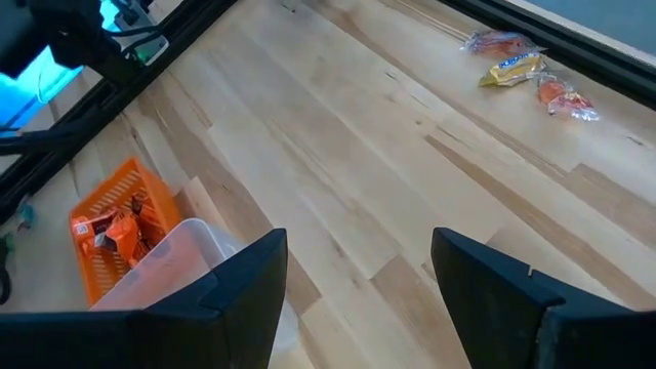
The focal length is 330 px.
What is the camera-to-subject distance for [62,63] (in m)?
0.452

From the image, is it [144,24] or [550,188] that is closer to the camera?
[550,188]

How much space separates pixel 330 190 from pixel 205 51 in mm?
332

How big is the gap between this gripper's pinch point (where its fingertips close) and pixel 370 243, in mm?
215

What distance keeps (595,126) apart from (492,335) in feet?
0.976

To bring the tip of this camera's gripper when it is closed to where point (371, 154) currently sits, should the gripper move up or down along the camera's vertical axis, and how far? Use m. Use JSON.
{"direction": "up", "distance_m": 0.052}

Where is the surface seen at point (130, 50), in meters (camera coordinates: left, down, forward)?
(0.323, -0.212, 0.519)

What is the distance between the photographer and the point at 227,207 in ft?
1.295

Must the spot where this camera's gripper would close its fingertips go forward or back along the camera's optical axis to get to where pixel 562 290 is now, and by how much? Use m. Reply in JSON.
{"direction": "back", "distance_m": 0.043}

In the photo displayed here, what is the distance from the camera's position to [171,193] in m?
0.434

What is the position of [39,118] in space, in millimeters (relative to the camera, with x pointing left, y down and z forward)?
(556, -126, 619)

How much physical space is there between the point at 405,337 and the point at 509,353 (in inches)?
9.22

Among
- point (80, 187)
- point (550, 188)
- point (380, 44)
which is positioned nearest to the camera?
point (550, 188)

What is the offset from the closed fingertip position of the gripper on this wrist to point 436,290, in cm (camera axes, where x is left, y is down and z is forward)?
(-7.6, 7.1, 17.7)

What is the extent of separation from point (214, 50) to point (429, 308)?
467mm

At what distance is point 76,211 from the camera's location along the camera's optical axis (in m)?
0.398

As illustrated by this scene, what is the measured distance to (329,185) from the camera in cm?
35.8

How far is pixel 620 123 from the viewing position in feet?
0.921

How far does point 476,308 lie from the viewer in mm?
80

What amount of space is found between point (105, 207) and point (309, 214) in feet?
0.858

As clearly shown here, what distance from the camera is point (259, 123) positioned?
424 mm

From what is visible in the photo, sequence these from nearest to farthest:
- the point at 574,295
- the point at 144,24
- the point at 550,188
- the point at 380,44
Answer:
1. the point at 574,295
2. the point at 550,188
3. the point at 380,44
4. the point at 144,24

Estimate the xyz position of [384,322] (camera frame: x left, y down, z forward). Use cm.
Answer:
(-4.3, 11.9, 29.1)

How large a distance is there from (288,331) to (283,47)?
1.178 feet

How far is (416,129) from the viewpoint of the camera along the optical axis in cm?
34.6

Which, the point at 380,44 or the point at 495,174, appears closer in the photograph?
the point at 495,174
